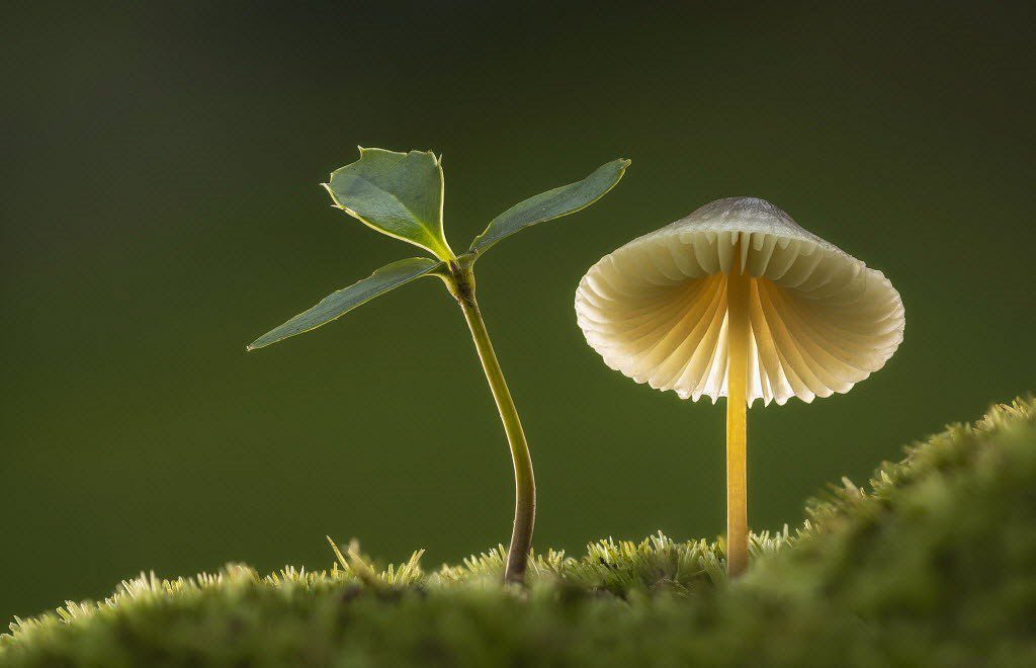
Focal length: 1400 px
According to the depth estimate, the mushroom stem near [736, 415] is 2.9 inches from the camera.
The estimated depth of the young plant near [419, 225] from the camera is 2.8 inches.
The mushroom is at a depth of 2.9 inches.
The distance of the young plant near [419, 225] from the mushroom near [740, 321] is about 0.7 inches.
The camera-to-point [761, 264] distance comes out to 2.8 inches.
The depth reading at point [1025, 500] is 2.2 inches.
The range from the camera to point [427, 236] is 2.8 inches.
